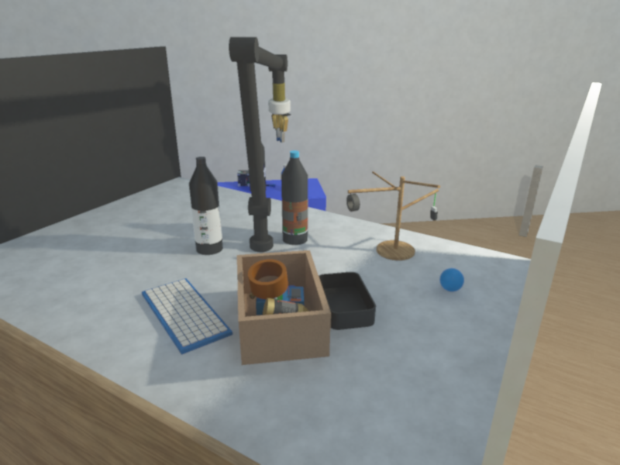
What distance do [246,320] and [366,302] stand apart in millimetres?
379

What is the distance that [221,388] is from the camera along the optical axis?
0.98 m

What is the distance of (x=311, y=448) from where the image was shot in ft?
2.78

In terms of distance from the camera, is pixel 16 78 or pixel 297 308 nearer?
pixel 297 308

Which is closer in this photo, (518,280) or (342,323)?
(342,323)

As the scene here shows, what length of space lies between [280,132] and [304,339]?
1037mm

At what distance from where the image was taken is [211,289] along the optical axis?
4.347ft

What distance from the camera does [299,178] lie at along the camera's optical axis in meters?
1.48

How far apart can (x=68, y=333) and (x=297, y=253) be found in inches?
23.68

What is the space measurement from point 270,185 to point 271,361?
1596 mm

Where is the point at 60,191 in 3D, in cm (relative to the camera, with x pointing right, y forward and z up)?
(-91.4, 171.2, 14.9)

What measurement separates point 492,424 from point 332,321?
2.236 feet

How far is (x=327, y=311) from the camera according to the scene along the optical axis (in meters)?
1.03

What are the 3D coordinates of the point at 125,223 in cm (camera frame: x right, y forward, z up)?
(-68.1, 172.7, 3.3)

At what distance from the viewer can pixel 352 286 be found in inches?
52.65

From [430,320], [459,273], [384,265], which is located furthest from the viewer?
[384,265]

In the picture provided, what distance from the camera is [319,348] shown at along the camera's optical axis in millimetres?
1057

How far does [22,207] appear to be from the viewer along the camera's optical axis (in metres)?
1.61

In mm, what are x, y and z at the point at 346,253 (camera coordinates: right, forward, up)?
(120, 1528, -67)

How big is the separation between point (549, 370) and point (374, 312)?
5.567 ft

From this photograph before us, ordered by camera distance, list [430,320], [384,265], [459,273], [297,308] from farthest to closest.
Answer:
1. [384,265]
2. [459,273]
3. [430,320]
4. [297,308]

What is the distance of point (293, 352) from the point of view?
105.0cm

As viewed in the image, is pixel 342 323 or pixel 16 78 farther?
pixel 16 78
